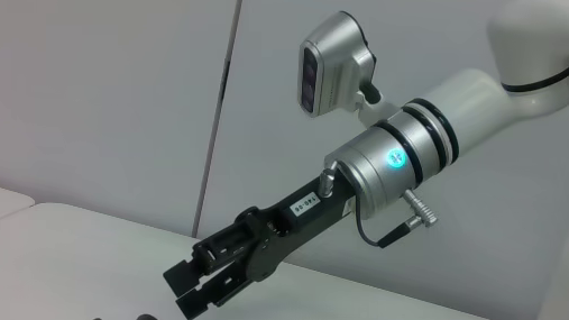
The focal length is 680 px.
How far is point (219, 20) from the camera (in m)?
0.733
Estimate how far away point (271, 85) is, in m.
0.738
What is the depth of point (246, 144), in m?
0.758
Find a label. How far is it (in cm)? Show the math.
Position in the image: (310, 200)
Edges: (293, 212), (317, 196)
Span in the image = sqrt((317 - 293)^2 + (212 - 196)^2) = 29 px
True span ≈ 2.3 cm
Depth = focal length * true span / span in the image = 680 * 2.3 / 29 = 53.9 cm
